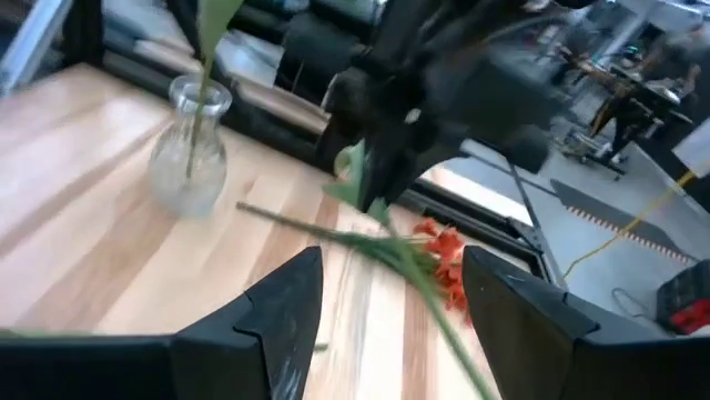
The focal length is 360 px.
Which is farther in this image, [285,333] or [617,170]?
[617,170]

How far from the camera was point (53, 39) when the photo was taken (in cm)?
42.9

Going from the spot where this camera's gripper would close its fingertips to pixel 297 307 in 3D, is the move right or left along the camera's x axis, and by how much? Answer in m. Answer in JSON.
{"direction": "left", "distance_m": 0.024}

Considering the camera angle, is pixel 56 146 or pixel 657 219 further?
pixel 657 219

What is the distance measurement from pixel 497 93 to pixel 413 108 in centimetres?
6.3

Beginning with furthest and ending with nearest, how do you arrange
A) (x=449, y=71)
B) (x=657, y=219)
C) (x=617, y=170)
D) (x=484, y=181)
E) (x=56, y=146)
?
(x=617, y=170) > (x=657, y=219) > (x=484, y=181) > (x=56, y=146) > (x=449, y=71)

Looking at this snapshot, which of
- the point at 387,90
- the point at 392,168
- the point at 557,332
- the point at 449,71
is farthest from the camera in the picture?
the point at 392,168

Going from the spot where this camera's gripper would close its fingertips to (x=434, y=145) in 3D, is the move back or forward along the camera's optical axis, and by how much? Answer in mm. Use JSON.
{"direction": "forward", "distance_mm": 110}

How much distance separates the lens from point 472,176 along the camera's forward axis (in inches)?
114.34

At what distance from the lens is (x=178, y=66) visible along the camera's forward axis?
54.9 cm

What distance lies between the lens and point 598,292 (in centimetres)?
238.9

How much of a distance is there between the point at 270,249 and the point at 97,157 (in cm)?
21.4

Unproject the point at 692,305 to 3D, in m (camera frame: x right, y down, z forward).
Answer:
(2.143, 0.665, 2.282)

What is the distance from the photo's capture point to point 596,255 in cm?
279.1

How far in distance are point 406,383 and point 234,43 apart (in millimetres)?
664

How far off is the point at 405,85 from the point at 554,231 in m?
2.988

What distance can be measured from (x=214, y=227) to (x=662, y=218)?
5343mm

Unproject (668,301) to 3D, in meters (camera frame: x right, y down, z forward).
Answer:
(2.194, 0.711, 2.519)

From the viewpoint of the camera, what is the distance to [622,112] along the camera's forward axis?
14.142 feet

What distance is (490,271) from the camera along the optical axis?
0.282ft

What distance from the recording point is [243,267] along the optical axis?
14.37 inches

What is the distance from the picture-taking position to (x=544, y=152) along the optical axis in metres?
0.233

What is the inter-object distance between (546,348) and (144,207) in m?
0.396

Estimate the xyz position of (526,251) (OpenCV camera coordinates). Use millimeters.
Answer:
(274, 82, 587)

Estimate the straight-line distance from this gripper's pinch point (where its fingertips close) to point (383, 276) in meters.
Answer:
0.337

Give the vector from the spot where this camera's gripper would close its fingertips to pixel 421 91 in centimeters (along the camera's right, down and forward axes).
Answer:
(2.5, -8.2, 9.9)

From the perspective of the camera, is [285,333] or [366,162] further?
[366,162]
